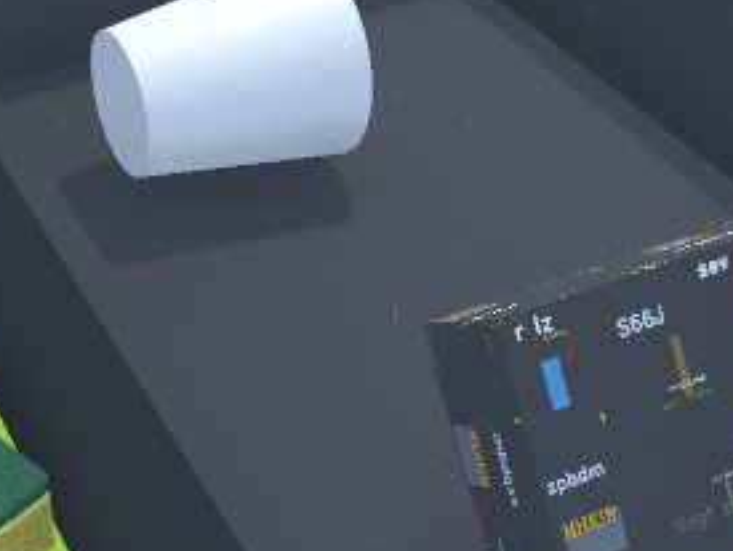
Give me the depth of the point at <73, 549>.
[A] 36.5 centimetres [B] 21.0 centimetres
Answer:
[A]
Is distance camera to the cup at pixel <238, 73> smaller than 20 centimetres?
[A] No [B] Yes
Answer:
[A]
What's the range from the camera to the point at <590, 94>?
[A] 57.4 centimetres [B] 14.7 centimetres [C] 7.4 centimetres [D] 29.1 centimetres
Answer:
[A]
